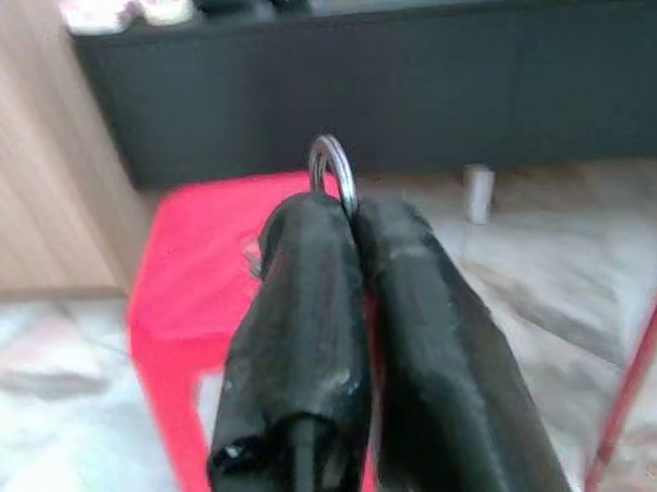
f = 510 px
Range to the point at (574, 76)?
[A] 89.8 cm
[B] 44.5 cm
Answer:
A
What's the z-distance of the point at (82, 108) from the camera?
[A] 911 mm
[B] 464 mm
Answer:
A
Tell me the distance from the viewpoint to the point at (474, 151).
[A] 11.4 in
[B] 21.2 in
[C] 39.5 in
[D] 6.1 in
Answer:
C
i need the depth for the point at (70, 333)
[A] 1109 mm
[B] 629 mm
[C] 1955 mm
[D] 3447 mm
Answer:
A
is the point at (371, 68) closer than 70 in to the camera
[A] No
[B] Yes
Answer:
B
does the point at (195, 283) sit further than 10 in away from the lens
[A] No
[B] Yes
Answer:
B
